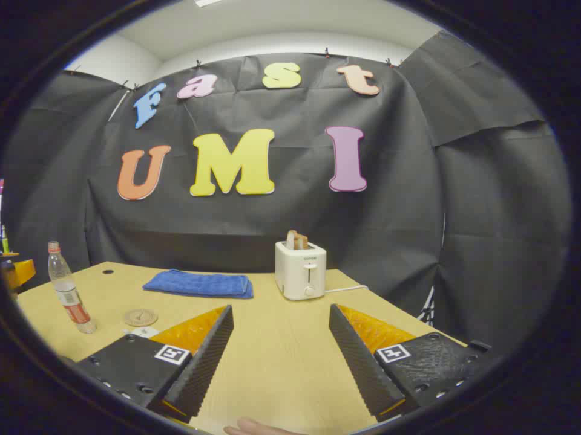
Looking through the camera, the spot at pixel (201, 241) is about 71 centimeters away.
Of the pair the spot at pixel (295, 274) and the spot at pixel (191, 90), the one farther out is the spot at pixel (191, 90).
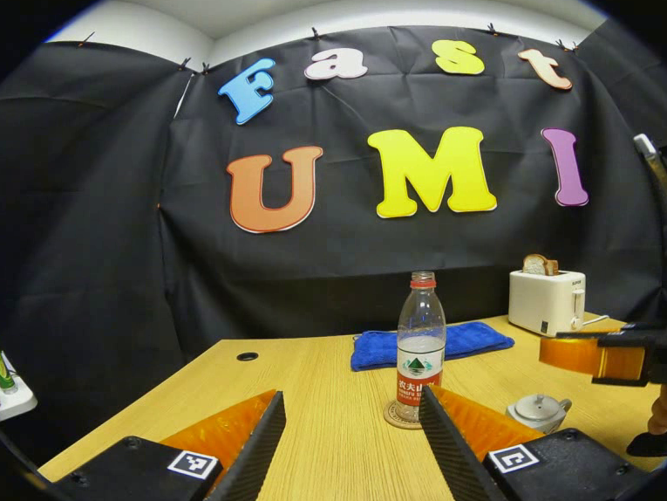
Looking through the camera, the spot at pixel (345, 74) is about 80 centimeters away.
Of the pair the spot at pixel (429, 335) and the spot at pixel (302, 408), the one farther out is the spot at pixel (302, 408).
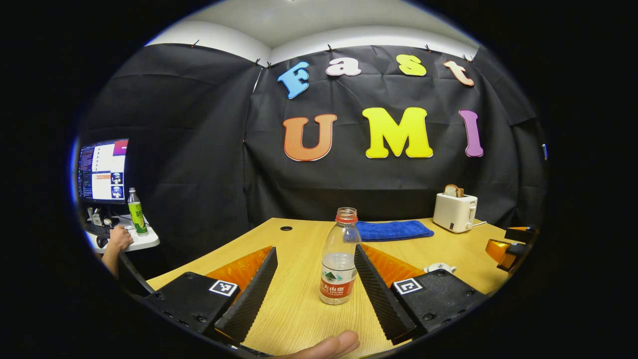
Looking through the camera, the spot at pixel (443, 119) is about 58 centimeters away.
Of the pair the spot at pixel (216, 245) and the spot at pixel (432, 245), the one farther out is the spot at pixel (216, 245).
